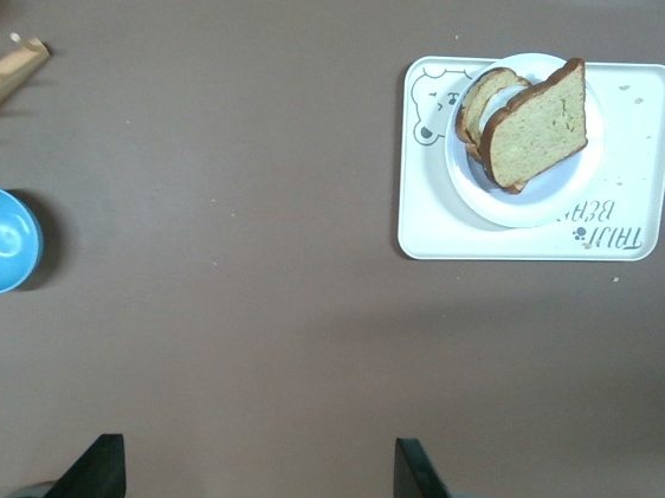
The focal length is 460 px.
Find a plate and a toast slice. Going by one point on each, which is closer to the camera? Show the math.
Plate: pixel (548, 195), depth ≈ 64.1 cm
Toast slice: pixel (537, 130), depth ≈ 55.1 cm
Comparison: 55.1 < 64.1
Closer: toast slice
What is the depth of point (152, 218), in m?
0.617
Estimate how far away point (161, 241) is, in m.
0.622
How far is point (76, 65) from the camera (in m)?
0.583
